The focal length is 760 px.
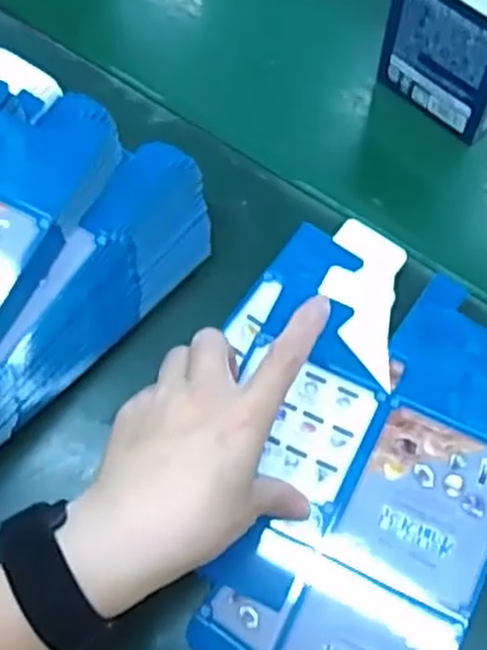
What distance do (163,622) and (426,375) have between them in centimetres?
18.4

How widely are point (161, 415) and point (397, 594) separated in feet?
0.491

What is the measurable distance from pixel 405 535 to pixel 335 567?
39 mm

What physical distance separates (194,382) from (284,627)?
0.131 metres

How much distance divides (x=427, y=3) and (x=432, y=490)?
0.273 metres

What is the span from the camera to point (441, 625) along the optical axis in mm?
357

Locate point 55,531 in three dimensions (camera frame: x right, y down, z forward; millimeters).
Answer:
(-72, 81, 297)

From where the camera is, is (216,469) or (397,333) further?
(397,333)

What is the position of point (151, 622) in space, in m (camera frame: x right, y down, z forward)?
(-0.044, 0.147, 0.370)

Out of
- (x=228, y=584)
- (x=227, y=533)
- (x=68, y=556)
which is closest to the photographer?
(x=68, y=556)

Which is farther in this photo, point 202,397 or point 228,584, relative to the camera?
point 228,584

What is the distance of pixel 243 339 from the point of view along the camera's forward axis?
418 mm

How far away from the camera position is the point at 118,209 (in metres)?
0.402

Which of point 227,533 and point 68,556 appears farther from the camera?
point 227,533

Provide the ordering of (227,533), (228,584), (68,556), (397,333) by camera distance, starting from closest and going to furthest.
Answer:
(68,556), (227,533), (228,584), (397,333)

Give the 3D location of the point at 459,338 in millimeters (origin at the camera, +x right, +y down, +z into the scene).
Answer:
(120, 8, 412)

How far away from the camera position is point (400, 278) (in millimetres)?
438

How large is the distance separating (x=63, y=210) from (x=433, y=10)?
0.237 meters

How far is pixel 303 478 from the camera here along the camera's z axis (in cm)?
38.5

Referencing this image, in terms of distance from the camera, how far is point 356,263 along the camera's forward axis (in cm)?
43.4

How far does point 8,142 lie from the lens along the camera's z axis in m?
0.392

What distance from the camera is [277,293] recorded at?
0.427 m

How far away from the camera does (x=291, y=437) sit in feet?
1.300
